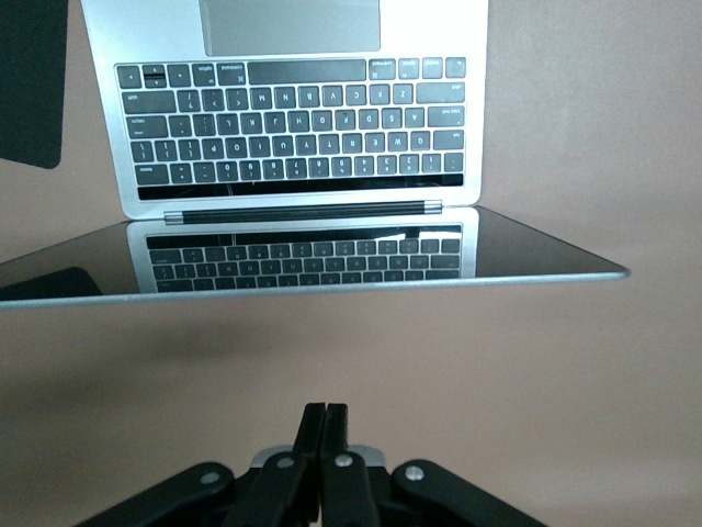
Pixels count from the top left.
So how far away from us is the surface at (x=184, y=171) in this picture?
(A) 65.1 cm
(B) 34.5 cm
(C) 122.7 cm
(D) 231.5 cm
B
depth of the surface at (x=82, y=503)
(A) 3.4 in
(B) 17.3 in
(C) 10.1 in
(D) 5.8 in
B
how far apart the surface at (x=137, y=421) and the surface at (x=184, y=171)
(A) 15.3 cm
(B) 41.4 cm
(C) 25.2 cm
C
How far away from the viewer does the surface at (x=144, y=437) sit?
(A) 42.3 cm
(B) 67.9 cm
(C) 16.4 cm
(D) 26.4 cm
A
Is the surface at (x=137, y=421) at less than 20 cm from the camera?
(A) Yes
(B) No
B
